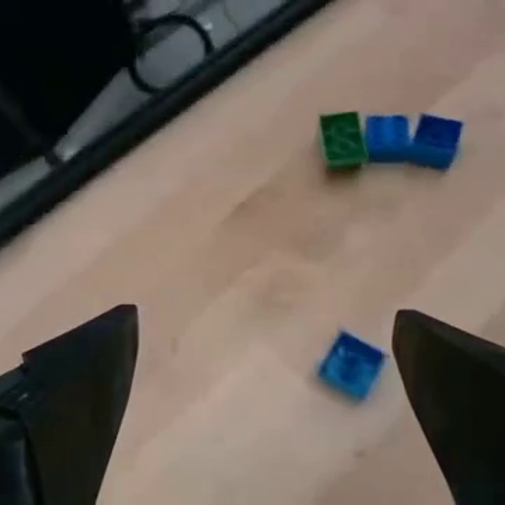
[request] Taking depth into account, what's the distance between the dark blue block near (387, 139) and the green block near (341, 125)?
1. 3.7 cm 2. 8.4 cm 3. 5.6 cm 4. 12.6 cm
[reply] 1
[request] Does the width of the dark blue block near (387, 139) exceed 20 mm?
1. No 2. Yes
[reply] 2
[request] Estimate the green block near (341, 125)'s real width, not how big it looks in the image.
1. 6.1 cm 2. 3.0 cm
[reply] 2
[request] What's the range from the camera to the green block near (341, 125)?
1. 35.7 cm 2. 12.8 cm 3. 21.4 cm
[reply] 1
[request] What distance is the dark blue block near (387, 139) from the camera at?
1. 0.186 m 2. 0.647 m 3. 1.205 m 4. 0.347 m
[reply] 4
